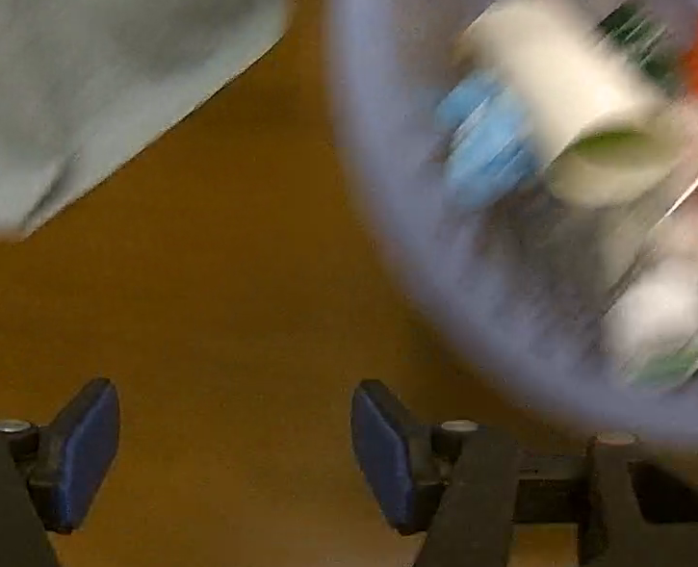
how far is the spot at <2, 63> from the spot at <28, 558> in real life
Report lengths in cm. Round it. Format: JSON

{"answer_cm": 33}

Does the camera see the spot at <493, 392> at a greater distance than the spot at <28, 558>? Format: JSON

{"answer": true}

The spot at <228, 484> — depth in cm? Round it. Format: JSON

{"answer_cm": 30}

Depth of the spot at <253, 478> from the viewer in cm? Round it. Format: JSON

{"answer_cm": 30}

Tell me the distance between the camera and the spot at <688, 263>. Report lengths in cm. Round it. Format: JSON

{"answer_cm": 22}

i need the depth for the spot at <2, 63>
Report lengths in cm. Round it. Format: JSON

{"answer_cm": 33}

